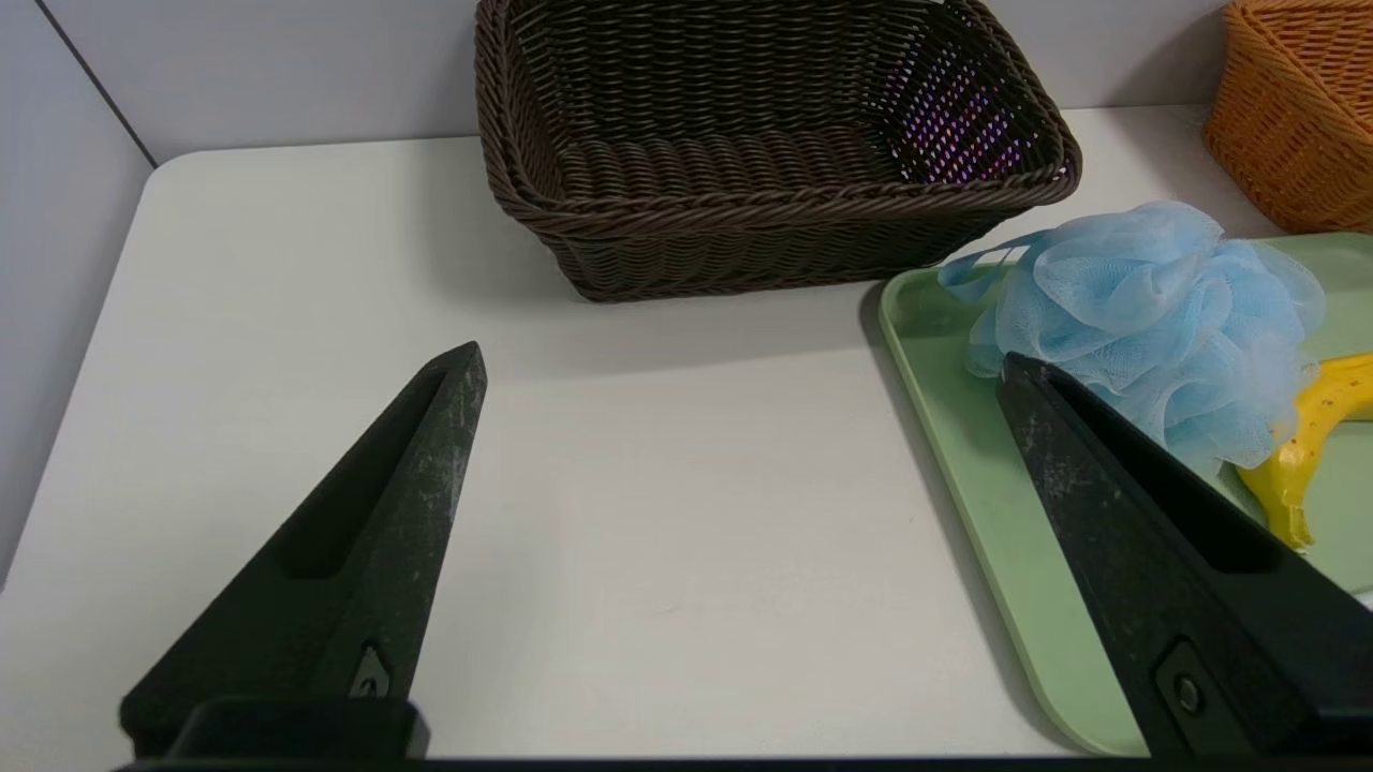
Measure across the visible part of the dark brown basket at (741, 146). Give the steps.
Actual size ≈ 29.6 cm
Edge pixels: (484, 150), (1079, 150)
Size in pixels = 1079 − 484 = 595 px
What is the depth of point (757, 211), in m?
0.307
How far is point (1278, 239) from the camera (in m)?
0.456
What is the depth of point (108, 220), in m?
0.401
